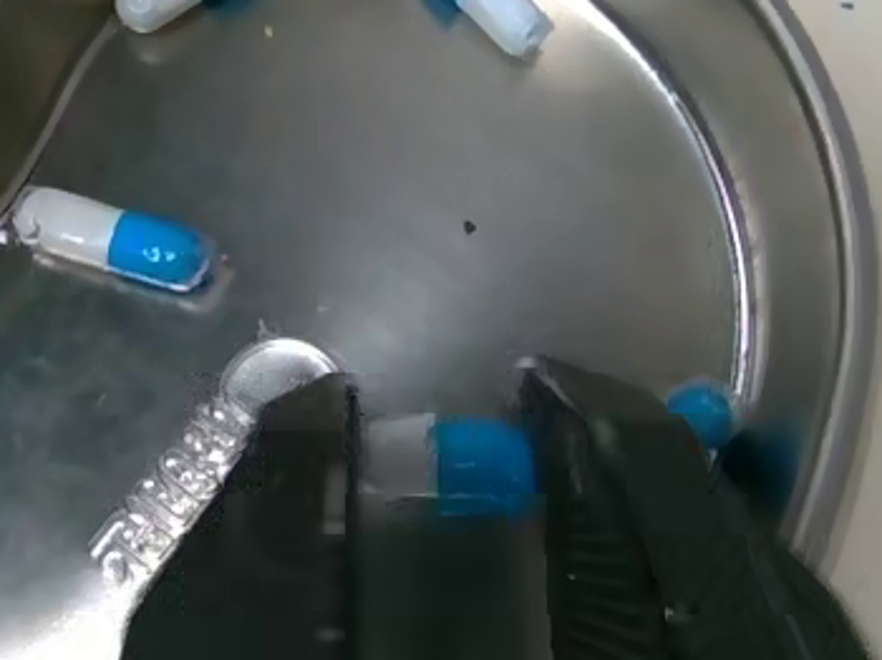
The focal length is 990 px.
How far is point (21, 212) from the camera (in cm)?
12.0
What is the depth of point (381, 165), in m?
0.126
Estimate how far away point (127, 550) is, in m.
0.112
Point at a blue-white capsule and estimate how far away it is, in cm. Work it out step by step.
Position in the image: (139, 245)
Opposite edges: (14, 209), (209, 267)
Size in pixels = sqrt((209 - 14)^2 + (267 - 209)^2) = 203 px
True size: about 2.5 cm
Depth = focal length * true size / size in pixels = 990 * 2.5 / 203 = 12.2 cm
